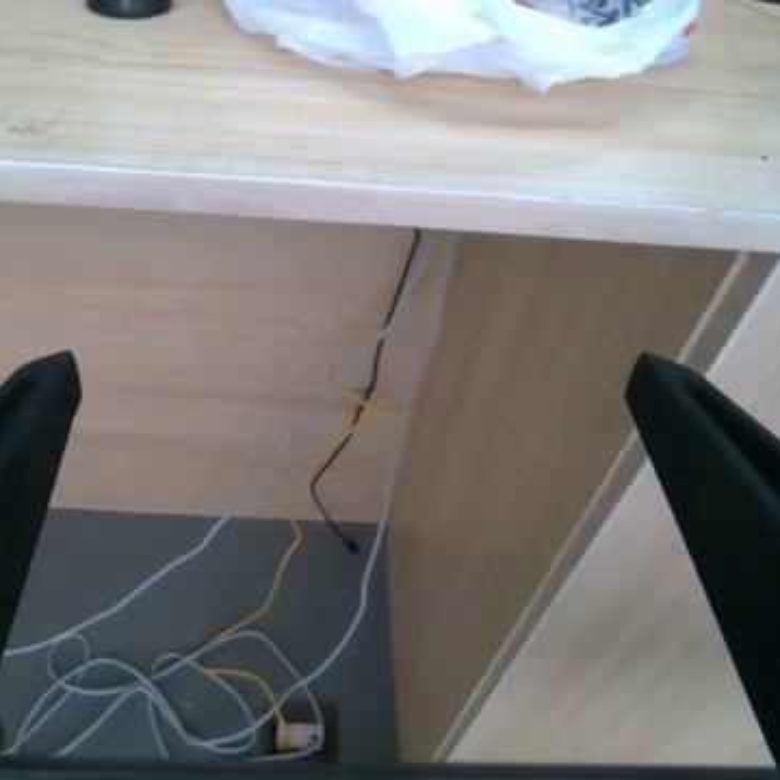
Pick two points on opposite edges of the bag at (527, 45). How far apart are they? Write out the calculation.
True size ≈ 22.6 cm
Edges: (280, 45), (685, 45)
Apparent size = 685 − 280 = 405 px
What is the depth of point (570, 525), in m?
0.52
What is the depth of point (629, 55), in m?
0.36
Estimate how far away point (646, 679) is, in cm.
63.9
